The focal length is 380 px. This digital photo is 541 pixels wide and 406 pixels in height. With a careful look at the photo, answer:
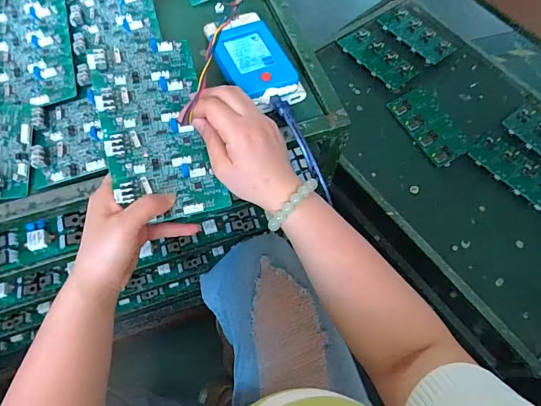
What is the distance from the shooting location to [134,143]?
370 mm

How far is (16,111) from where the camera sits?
0.402 metres

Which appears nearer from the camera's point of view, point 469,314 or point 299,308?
point 299,308

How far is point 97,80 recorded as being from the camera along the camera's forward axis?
385mm

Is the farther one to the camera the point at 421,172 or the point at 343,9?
the point at 343,9

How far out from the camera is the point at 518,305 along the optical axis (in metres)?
0.714

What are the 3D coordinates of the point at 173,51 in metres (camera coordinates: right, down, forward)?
(-0.105, -0.164, 0.411)

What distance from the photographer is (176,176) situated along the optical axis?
0.372 meters

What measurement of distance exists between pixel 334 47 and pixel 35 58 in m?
0.734

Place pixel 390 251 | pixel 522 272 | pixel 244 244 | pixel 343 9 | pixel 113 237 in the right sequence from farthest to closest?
pixel 343 9 → pixel 390 251 → pixel 522 272 → pixel 244 244 → pixel 113 237

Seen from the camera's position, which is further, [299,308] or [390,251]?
[390,251]

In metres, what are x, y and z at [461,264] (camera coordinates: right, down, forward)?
(0.381, 0.123, 0.757)

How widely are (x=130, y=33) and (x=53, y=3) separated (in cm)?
11.0

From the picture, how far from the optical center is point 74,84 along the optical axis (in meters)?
0.422

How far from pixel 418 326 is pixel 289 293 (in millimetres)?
203

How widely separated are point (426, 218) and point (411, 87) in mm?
334

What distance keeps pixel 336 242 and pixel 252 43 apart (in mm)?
247

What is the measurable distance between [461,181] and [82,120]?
29.71 inches

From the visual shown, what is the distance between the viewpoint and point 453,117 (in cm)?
91.5

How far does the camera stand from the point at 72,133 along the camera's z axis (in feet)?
1.318

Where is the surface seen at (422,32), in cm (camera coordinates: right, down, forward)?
(40.4, -45.2, 100.7)

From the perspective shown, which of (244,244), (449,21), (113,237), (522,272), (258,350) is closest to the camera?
(113,237)

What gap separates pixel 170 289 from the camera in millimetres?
795
